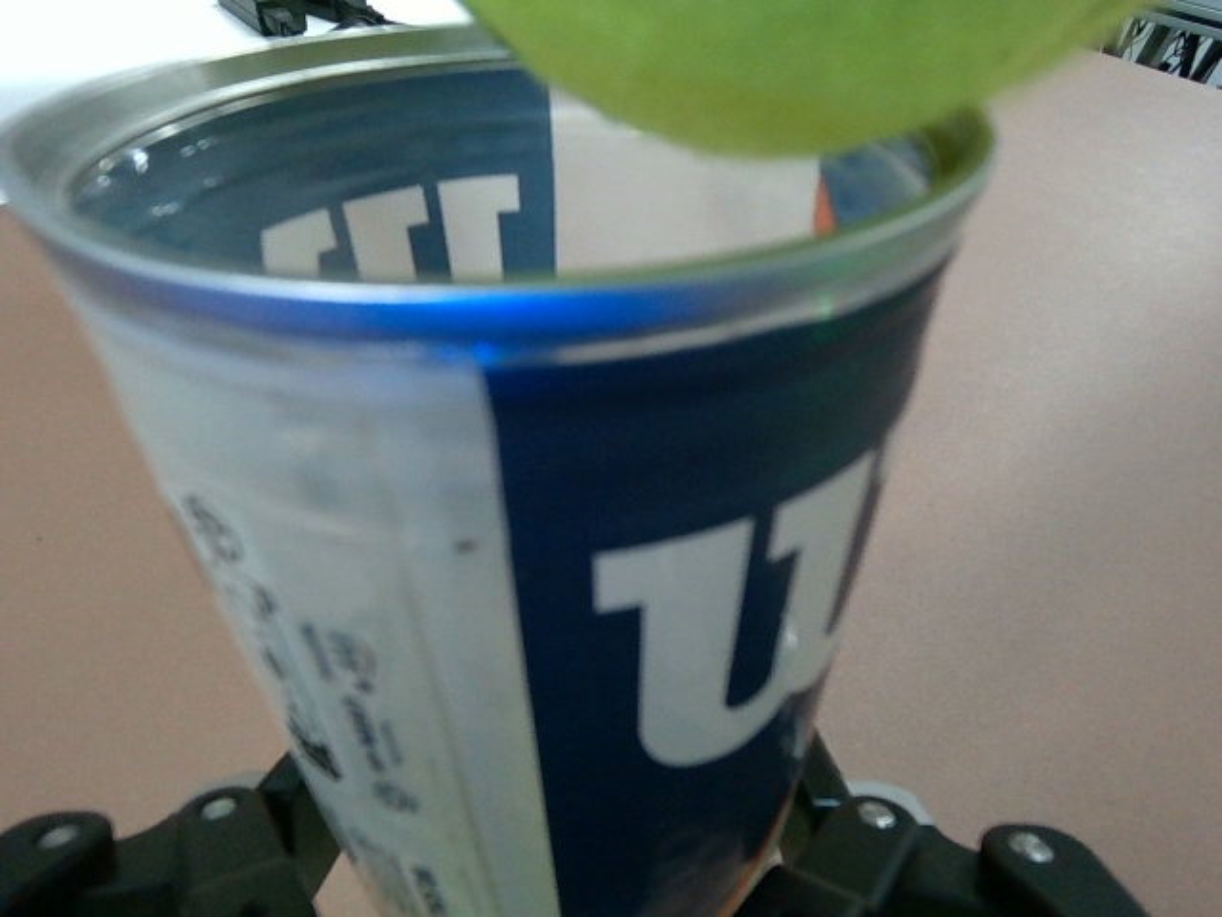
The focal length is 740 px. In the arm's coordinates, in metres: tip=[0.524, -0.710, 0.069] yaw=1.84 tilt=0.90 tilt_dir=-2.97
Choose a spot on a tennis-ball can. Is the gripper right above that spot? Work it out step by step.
Tennis-ball can: pixel (510, 392)
Going straight down, the gripper lands at: (558, 855)
Error right in the image ~ -0.011 m
Error up in the image ~ -0.026 m (measured in the arm's xy plane; from this camera angle, the point appears above the landing spot)
Image right, in the arm's axes = (cos(yaw), sin(yaw)) = (cos(1.84), sin(1.84)) = (-0.266, 0.964)
Image up, in the arm's axes = (-sin(yaw), cos(yaw)) = (-0.964, -0.266)
Move = error right * image right + error up * image up = -0.011 * (-0.266, 0.964) + (-0.026) * (-0.964, -0.266) = (0.028, -0.004) m
Target = tip + move = (0.524, -0.710) + (0.028, -0.004) = (0.552, -0.714) m
Length of the move = sqrt(0.028**2 + (-0.004)**2) = 0.028 m
Lined up (within 0.02 m)? 0.028 >= 0.02, so no
